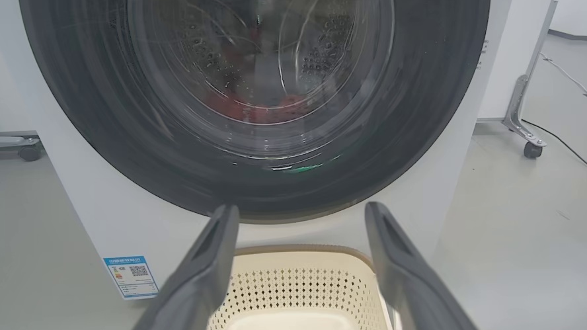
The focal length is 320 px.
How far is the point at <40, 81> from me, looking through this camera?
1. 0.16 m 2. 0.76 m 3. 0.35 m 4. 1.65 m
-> 3
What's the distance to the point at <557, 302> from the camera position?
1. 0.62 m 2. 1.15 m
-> 1
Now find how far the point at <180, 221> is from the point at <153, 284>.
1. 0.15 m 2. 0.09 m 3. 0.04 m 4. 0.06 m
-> 1
